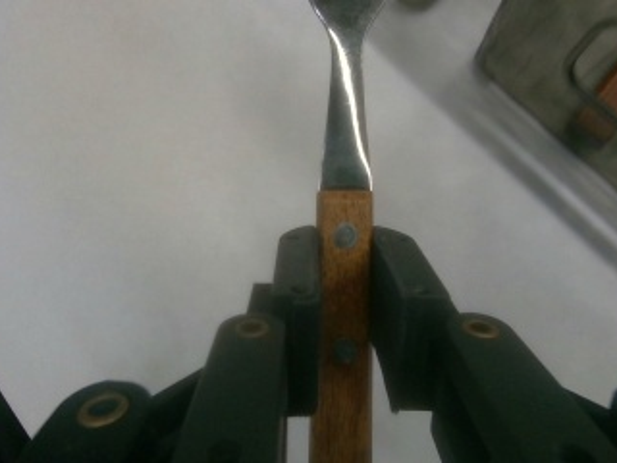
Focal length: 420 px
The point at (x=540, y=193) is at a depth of 17.2 cm.
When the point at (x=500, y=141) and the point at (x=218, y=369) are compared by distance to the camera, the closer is the point at (x=218, y=369).
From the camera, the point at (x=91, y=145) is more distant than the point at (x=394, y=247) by 10.4 cm.
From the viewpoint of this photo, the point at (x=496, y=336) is 6.7 cm away.
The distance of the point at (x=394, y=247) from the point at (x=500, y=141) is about 11.7 cm.
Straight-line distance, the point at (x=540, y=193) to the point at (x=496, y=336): 12.7 cm.
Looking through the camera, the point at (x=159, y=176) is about 18.6 cm away.
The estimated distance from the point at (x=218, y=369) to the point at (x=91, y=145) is 17.0 cm.
